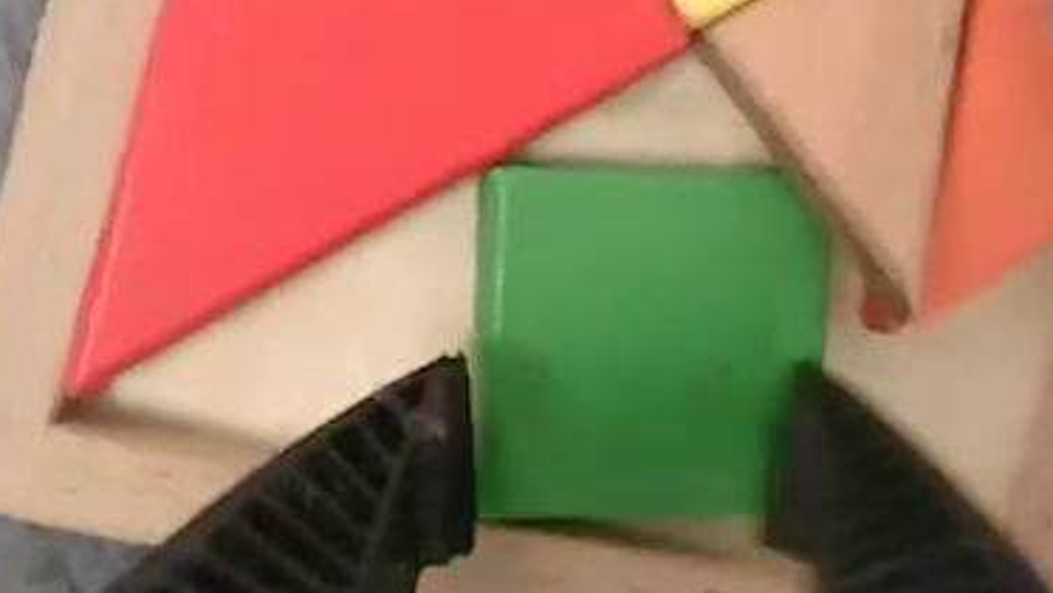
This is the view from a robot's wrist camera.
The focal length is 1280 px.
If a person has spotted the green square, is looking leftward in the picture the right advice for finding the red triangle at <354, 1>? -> yes
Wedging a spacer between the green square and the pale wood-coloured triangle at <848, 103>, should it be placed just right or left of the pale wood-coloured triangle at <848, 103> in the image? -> left
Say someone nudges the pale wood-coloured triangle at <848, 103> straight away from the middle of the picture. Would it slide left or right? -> right
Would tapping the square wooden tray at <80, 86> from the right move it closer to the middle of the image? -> no
